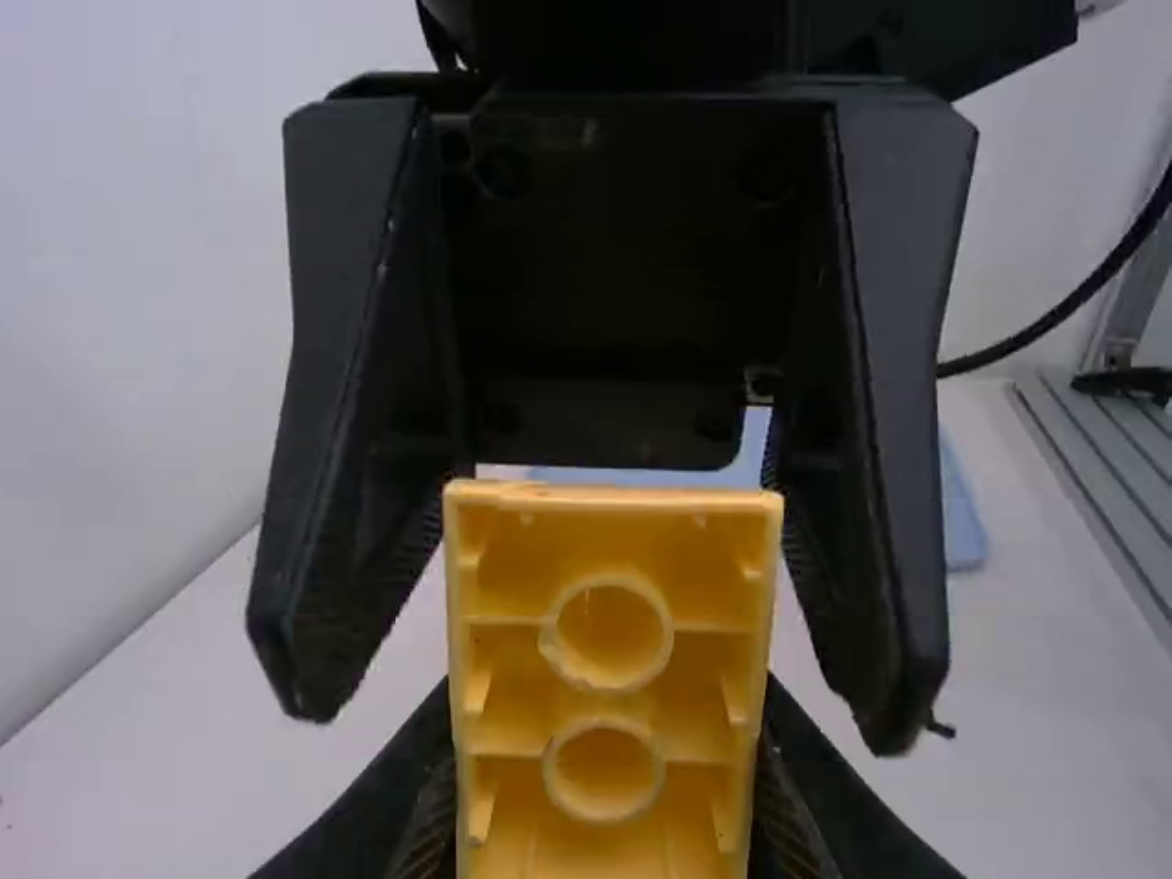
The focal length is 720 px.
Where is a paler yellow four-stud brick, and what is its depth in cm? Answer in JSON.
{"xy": [612, 608], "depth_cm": 7.0}
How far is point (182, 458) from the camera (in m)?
0.519
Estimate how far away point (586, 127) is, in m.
0.103
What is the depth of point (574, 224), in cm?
11.0
